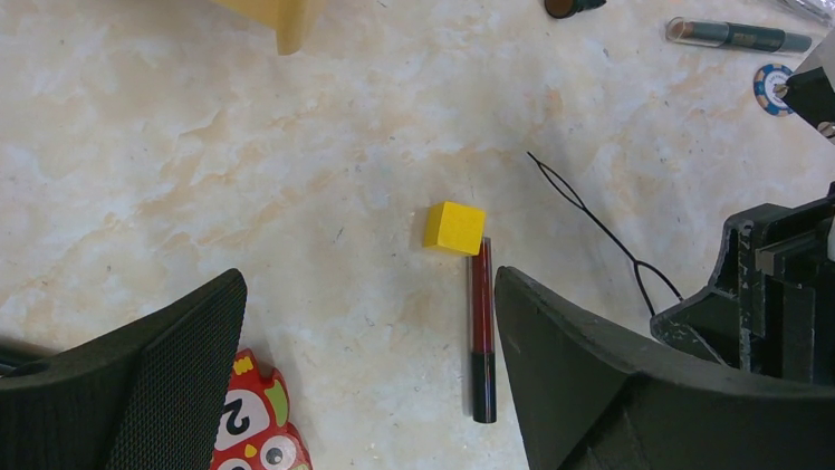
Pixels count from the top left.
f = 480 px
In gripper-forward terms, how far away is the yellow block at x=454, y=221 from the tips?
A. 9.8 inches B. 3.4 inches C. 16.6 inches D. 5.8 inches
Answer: B.
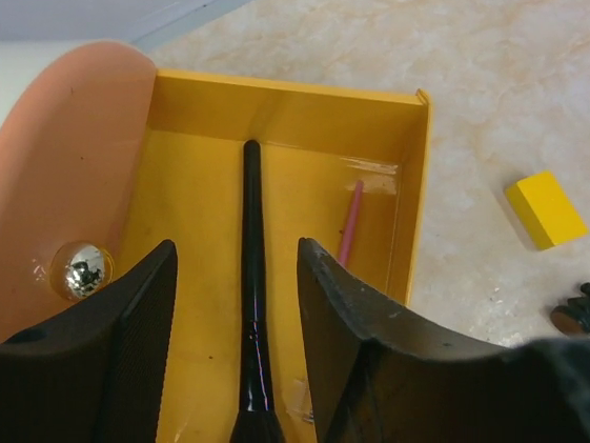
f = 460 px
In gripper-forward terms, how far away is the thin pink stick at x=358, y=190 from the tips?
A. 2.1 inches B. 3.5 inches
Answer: B.
